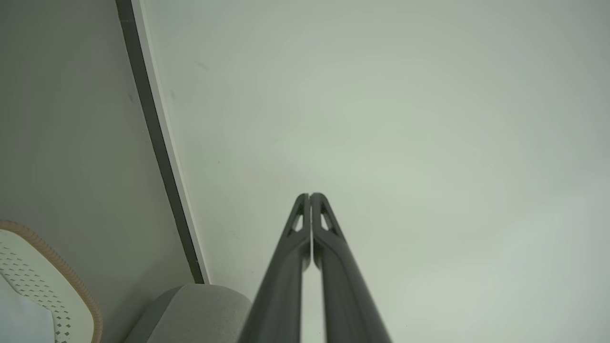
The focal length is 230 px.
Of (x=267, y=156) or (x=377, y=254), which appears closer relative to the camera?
(x=267, y=156)

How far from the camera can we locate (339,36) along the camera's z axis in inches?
21.84

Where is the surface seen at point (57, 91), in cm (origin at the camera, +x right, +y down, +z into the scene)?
(-48.0, -17.7, 41.6)

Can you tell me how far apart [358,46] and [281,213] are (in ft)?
1.758

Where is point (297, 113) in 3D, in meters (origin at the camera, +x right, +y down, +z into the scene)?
(-0.022, -0.192, 0.640)

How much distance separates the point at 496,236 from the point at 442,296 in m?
0.337

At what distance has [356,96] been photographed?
2.021ft

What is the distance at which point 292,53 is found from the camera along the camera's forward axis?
57.4 centimetres

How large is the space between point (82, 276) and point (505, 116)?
3.654 ft

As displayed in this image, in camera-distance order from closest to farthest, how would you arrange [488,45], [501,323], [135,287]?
[488,45] < [135,287] < [501,323]

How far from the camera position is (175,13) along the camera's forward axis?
540 millimetres

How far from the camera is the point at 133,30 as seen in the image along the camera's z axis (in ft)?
1.806

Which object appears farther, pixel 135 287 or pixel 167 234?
pixel 167 234

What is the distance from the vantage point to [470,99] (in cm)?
60.2

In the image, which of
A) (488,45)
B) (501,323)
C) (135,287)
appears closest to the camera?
(488,45)

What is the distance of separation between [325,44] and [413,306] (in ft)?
3.444

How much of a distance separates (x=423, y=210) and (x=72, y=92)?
38.05 inches

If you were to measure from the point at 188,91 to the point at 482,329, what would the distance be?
5.040 ft

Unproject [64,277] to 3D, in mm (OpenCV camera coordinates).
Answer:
(-348, 136, 312)

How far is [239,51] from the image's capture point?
0.576 meters

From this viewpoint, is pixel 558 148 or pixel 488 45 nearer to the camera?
pixel 488 45

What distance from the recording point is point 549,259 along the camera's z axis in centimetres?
83.7

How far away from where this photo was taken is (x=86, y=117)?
0.484m
